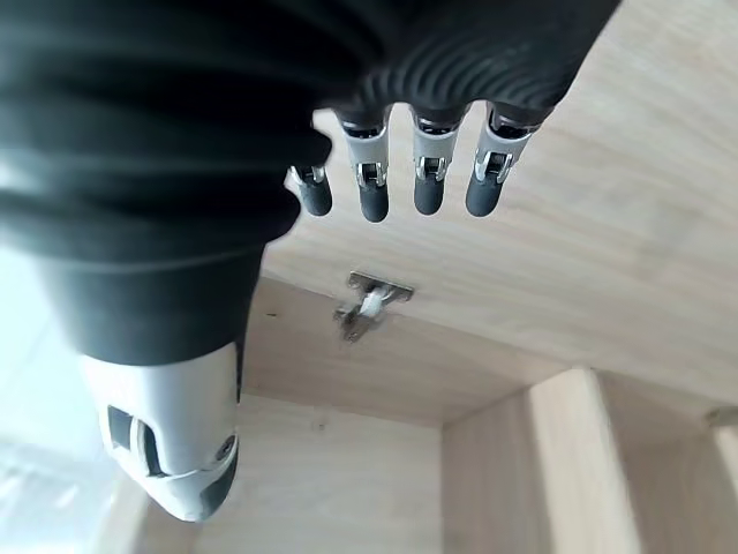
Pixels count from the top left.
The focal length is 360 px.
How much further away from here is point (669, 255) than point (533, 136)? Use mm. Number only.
71
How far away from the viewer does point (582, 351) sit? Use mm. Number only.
422
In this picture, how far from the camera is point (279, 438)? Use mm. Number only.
559
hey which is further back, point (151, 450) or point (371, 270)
point (371, 270)
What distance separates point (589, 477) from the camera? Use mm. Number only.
365
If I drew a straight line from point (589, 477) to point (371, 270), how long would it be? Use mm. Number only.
301
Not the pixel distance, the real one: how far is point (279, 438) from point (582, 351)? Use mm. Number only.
430
